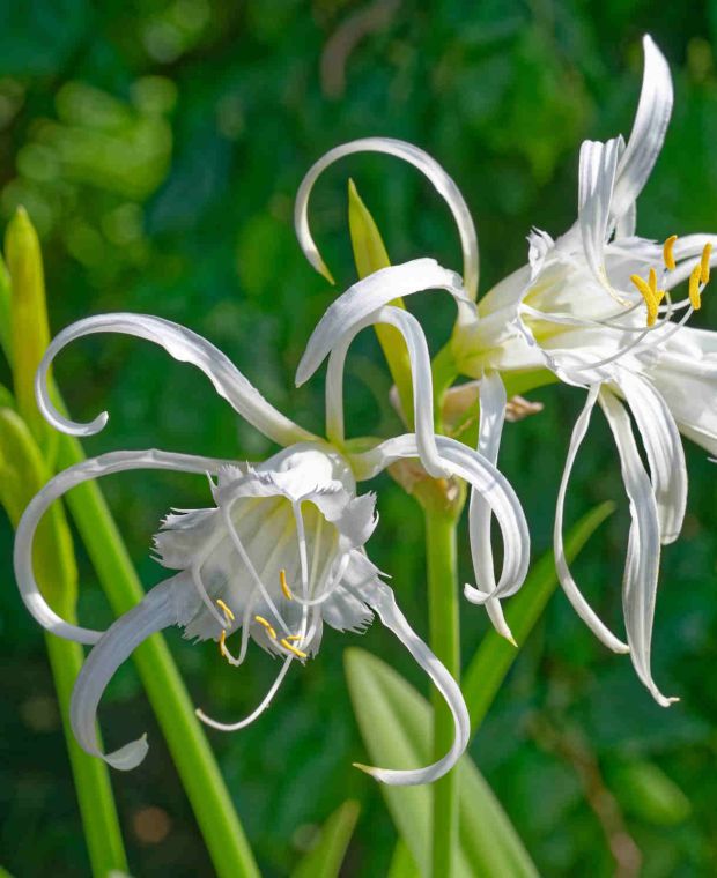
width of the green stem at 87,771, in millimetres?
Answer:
Approximately 9 millimetres.
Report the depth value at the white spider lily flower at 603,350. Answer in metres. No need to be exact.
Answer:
Approximately 0.46 metres.
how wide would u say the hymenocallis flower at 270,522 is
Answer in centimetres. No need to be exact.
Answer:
Approximately 13 centimetres.
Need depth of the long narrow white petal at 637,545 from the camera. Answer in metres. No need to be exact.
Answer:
Approximately 0.43 metres.
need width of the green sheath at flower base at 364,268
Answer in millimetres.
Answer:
Approximately 11 millimetres.
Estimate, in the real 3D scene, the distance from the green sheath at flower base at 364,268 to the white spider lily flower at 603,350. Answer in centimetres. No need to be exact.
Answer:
Approximately 6 centimetres.
